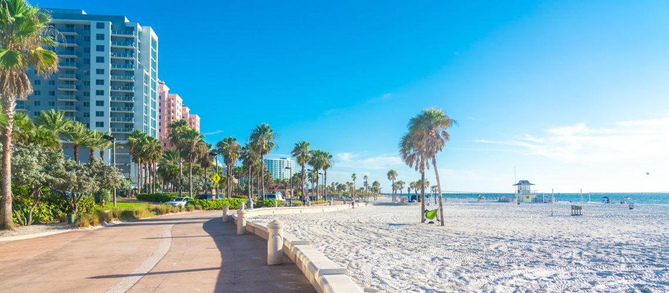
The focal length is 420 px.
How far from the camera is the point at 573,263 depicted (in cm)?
1266

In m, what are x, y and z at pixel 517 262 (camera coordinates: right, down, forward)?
(5.57, 3.55, 12.67)

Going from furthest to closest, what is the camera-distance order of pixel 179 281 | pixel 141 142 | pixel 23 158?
pixel 141 142 > pixel 23 158 > pixel 179 281

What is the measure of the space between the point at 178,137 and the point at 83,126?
53.3 ft

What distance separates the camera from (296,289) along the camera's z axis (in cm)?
698

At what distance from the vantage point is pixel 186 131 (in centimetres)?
5466

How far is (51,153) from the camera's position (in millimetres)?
22125

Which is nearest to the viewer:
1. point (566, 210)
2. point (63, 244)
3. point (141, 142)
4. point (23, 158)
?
point (63, 244)

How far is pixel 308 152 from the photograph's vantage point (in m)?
74.7

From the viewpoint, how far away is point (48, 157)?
71.5 ft

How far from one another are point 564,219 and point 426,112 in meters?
16.7

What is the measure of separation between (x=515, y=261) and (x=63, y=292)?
11890mm

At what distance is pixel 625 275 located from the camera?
36.0 feet

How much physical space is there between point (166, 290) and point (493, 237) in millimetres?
16706

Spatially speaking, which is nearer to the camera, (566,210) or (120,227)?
(120,227)

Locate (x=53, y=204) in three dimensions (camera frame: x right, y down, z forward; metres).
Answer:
(-15.39, 3.19, 22.73)

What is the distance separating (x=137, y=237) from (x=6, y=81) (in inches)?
322

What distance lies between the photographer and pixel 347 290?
4.93 meters

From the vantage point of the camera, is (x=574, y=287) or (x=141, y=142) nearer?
(x=574, y=287)

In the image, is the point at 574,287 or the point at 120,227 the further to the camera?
the point at 120,227

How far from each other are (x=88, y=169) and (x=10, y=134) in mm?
5782

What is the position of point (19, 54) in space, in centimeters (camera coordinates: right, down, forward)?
(-1233, -359, 1625)

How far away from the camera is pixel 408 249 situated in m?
15.4
